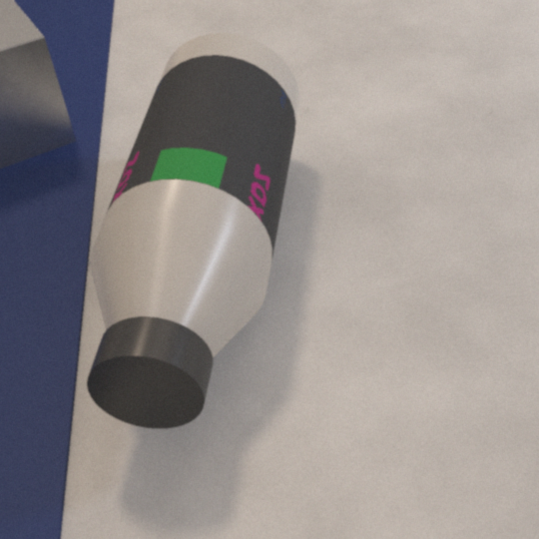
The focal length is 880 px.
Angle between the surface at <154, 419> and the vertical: 0°
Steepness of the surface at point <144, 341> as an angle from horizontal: 6°
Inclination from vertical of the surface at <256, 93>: 53°
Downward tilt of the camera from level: 43°
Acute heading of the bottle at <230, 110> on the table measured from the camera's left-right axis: 83°
